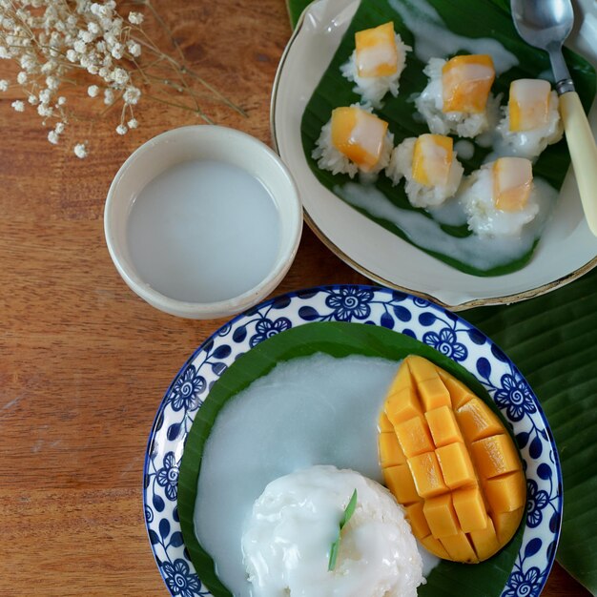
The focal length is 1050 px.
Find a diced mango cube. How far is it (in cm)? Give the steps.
Position in the image: (359, 135)
Edges: (340, 108), (376, 164)
Size in the image = sqrt((376 - 340)^2 + (164 - 108)^2) = 67 px
Physical size ≈ 3.5 cm
Depth = focal length * physical size / size in the image = 1050 * 3.5 / 67 = 54.9 cm
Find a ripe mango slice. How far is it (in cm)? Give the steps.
Position in the image: (449, 463)
Edges: (405, 359), (489, 557)
Size in the image = sqrt((489 - 405)^2 + (557 - 359)^2) = 215 px
Physical size ≈ 10.6 cm
Depth = focal length * physical size / size in the image = 1050 * 10.6 / 215 = 51.8 cm
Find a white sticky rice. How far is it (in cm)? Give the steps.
Position in the image: (452, 117)
Edges: (423, 90), (487, 130)
Size in the image = sqrt((487 - 423)^2 + (130 - 90)^2) = 75 px
Physical size ≈ 4.1 cm
Depth = focal length * physical size / size in the image = 1050 * 4.1 / 75 = 57.4 cm
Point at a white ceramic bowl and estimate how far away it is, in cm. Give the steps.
Position in the image: (188, 152)
Edges: (104, 218), (298, 197)
Size in the image = sqrt((298 - 104)^2 + (218 - 197)^2) = 195 px
Physical size ≈ 9.5 cm
Depth = focal length * physical size / size in the image = 1050 * 9.5 / 195 = 51.2 cm
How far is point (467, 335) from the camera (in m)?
0.531
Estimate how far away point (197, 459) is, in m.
0.530
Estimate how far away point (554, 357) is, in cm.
55.8
